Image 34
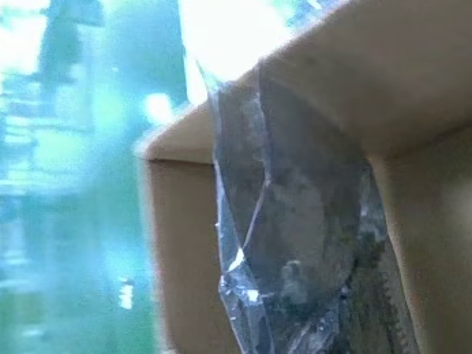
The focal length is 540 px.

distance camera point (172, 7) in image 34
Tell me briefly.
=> That's 0.627 meters.
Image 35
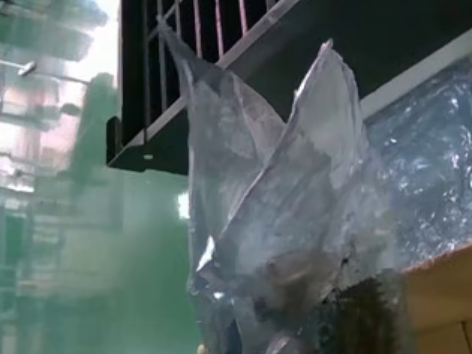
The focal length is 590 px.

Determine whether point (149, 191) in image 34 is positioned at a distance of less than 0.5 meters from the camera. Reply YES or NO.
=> YES
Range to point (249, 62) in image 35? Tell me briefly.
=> The depth is 0.491 meters.
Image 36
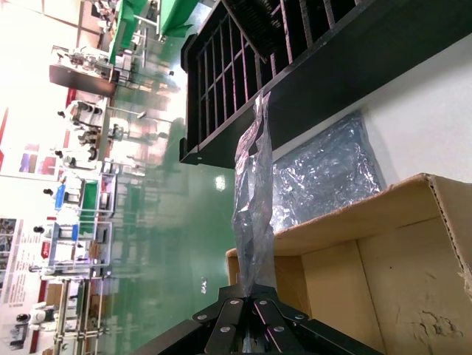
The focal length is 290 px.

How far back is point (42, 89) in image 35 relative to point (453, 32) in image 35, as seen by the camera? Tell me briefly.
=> by 4.431 meters
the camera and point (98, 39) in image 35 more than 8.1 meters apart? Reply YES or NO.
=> NO
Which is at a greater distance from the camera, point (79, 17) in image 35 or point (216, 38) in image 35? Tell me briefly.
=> Point (79, 17) in image 35, it's more distant.
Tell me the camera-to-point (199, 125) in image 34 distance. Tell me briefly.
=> About 0.254 meters.
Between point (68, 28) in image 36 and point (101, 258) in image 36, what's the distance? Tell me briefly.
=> About 5.582 meters, straight-line.
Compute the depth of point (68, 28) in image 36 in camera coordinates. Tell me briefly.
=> Depth: 7.027 meters.
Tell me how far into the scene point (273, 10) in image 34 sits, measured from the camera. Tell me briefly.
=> It's about 0.408 meters away.
